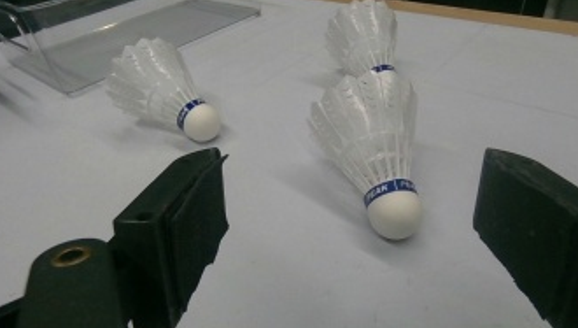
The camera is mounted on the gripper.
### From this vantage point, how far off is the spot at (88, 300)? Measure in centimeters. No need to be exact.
Approx. 6 cm.

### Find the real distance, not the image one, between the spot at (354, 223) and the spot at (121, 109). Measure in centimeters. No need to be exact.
Approx. 20 cm.

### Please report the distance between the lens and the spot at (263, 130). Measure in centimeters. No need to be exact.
Approx. 27 cm.

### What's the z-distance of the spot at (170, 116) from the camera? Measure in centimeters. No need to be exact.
Approx. 26 cm.

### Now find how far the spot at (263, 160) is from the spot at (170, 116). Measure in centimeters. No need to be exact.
Approx. 7 cm.

